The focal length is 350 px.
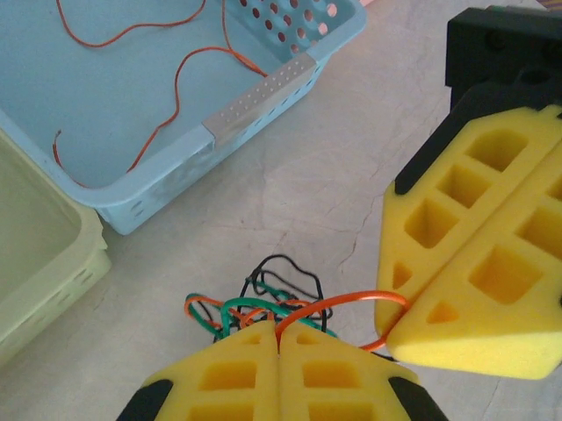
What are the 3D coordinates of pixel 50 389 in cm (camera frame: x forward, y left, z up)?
(18.4, 12.1, -9.6)

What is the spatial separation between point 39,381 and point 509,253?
0.225 meters

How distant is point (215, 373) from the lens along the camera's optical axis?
0.070m

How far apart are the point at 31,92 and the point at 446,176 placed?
26.7cm

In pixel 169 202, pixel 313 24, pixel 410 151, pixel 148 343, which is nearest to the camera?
pixel 148 343

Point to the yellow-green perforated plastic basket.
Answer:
(43, 263)

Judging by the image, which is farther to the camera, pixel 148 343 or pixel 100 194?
pixel 148 343

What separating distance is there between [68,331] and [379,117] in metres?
0.283

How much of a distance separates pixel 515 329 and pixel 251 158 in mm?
215

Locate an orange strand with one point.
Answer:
(342, 300)

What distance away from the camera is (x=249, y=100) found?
0.572 feet

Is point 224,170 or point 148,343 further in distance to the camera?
point 224,170

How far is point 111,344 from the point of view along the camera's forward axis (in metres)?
0.198

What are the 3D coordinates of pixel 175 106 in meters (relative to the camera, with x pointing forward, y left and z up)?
(0.256, 0.075, 0.078)

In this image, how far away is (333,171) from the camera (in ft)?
0.899

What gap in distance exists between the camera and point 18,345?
17.6cm

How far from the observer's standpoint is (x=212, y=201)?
0.242 meters

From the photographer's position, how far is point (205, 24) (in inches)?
11.36

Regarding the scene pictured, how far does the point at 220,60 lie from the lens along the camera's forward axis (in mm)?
280
